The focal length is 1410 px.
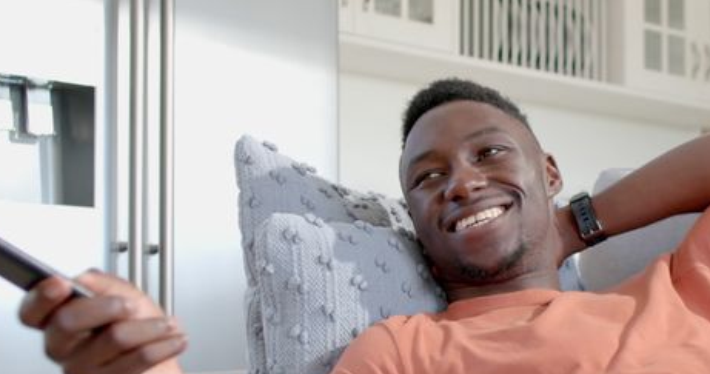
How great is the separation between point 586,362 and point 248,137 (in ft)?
2.13

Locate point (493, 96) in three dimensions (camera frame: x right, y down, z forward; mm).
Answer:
(203, -133, 2069)

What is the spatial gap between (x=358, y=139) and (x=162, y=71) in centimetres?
118

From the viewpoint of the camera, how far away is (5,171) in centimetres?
293

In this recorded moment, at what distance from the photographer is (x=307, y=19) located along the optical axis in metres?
3.35

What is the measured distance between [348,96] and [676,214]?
2.22 metres

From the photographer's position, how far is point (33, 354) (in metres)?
2.85

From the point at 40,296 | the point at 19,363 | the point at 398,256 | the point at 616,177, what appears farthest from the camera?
the point at 19,363

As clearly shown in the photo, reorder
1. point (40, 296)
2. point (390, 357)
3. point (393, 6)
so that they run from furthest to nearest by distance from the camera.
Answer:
point (393, 6), point (390, 357), point (40, 296)

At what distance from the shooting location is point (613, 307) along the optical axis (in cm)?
173

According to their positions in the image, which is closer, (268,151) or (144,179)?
(268,151)

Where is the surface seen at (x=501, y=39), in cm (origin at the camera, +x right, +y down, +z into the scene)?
(44, -45, 428)

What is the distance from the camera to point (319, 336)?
67.0 inches

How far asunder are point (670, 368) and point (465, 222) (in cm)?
39

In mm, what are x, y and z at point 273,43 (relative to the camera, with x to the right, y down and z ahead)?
(-182, -324, 3286)

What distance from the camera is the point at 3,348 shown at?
2.82 m

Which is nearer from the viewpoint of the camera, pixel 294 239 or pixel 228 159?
pixel 294 239

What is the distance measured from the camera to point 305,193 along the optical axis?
194 cm

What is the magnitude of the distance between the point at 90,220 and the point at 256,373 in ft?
4.31

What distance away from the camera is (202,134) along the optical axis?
3.14 metres

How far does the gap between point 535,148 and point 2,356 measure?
4.28 feet

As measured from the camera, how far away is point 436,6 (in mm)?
3977

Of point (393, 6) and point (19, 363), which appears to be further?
point (393, 6)
